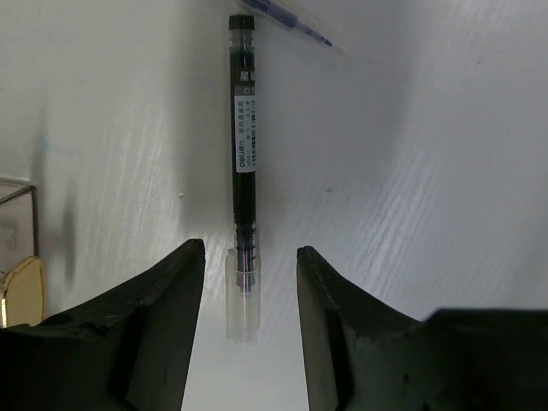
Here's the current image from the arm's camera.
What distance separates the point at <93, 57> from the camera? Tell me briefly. 15.0 centimeters.
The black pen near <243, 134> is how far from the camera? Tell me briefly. Close to 15.5 centimeters.
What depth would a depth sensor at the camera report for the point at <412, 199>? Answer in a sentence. I'd estimate 17.2 centimeters.
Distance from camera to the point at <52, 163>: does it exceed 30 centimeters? no
